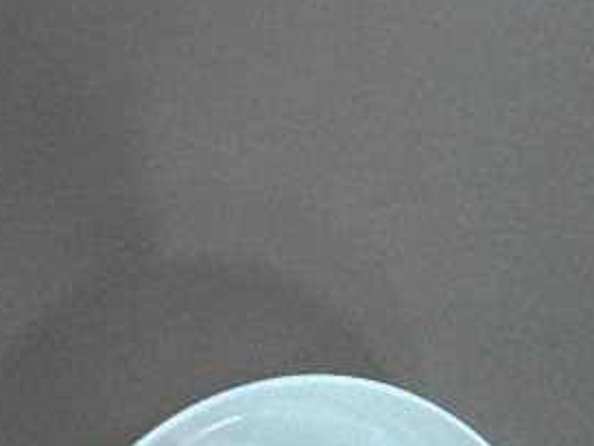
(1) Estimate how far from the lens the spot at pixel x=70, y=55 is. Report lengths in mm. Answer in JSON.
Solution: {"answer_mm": 253}
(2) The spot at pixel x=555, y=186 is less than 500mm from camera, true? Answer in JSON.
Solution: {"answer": true}
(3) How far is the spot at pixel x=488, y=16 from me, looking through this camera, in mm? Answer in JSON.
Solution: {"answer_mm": 279}
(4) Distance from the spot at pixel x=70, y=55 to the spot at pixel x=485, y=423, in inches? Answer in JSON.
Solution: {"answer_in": 5.8}
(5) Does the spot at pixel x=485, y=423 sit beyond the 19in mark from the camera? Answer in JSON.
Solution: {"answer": false}
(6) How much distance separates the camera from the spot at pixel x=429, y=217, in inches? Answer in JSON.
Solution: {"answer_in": 10.8}
